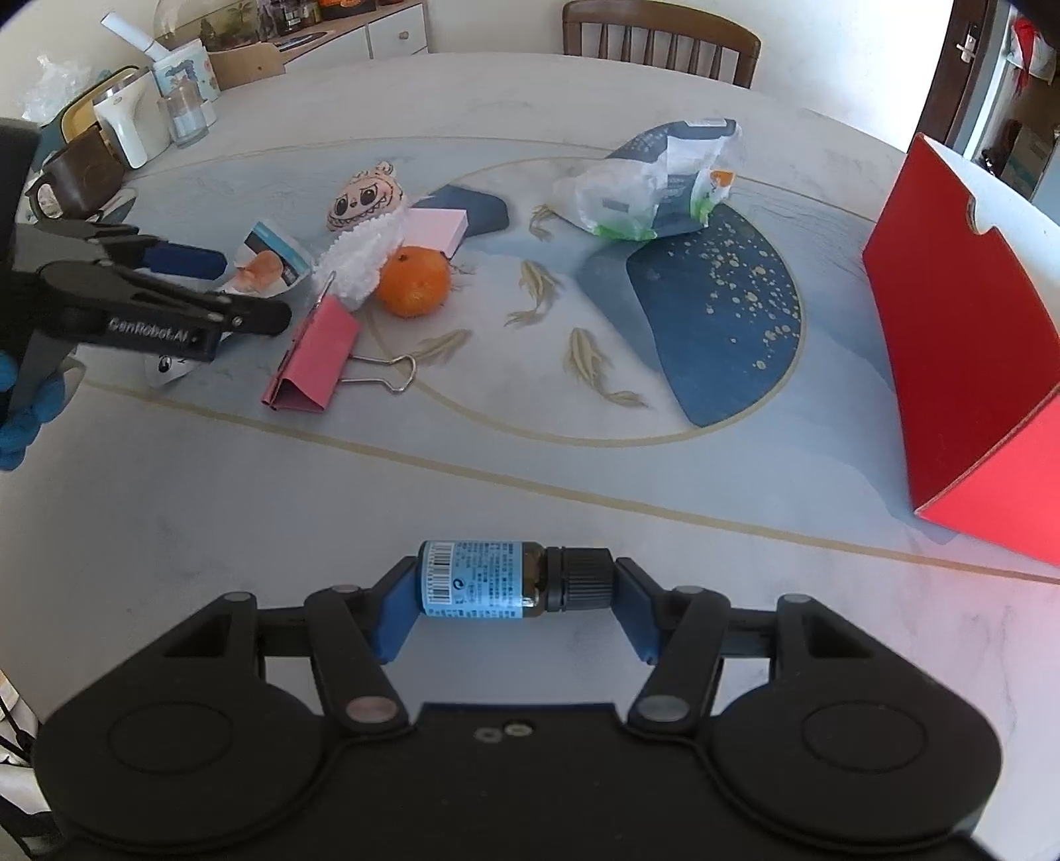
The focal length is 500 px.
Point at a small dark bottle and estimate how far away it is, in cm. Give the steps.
Location: (465, 578)
Opposite edges: (516, 542), (516, 617)
Apparent size = 617 - 542 = 75 px
Physical size ≈ 2.1 cm
Distance from the camera = focal length * physical size / apparent size = 500 * 2.1 / 75 = 14.0 cm
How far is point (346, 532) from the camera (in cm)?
18.0
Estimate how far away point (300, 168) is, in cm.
34.0
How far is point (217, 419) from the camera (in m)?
0.210
